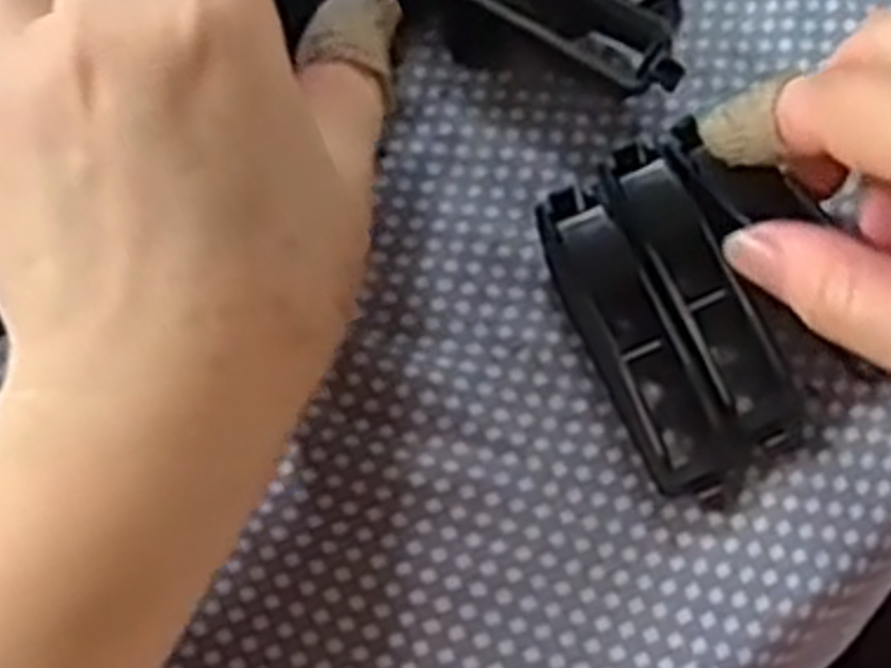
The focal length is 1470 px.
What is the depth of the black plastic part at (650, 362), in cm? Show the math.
Endpoints: (553, 197), (712, 501)
True size ≈ 7.4 cm
Size in the image = √((712 − 553)² + (501 − 197)²) = 343 px
Distance from the camera = focal length × true size ÷ size in the image = 1470 × 7.4 ÷ 343 = 31.7 cm
